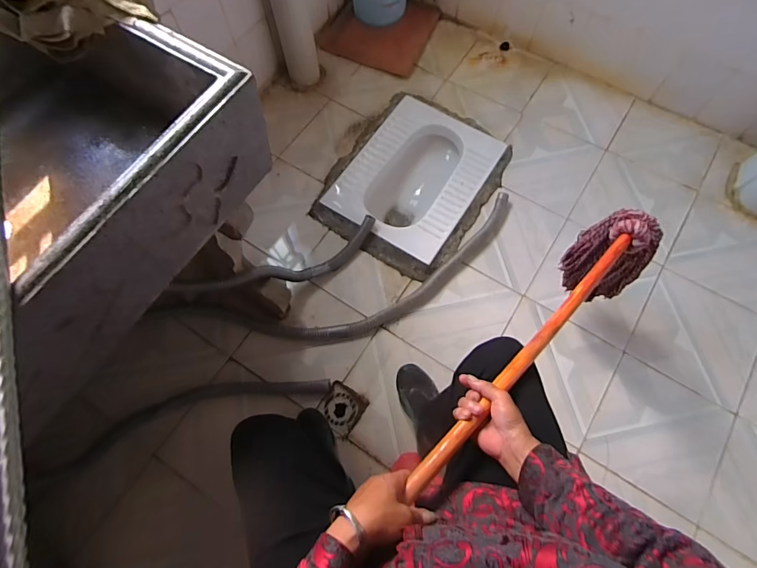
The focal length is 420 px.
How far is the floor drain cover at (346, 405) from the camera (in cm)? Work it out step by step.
Endpoints: (362, 394), (336, 436)
Actual size ≈ 13.0 cm
Size in pixels = √((362 − 336)² + (436 − 394)²) = 49 px
Depth = focal length × actual size ÷ size in pixels = 420 × 13.0 ÷ 49 = 111.4 cm
